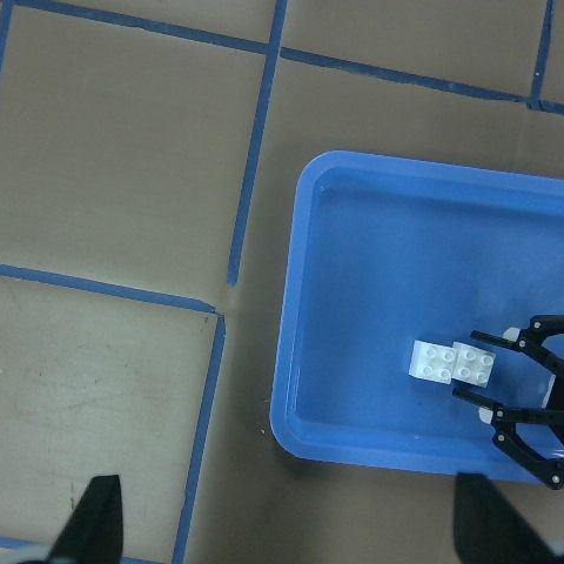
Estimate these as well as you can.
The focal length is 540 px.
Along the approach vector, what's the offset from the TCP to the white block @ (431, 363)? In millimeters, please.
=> 318 mm.
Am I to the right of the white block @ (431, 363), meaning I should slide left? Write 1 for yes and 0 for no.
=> 0
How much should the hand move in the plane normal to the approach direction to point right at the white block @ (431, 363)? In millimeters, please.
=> Right 146 mm / down 49 mm.
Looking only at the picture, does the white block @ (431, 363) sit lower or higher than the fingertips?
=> Higher.
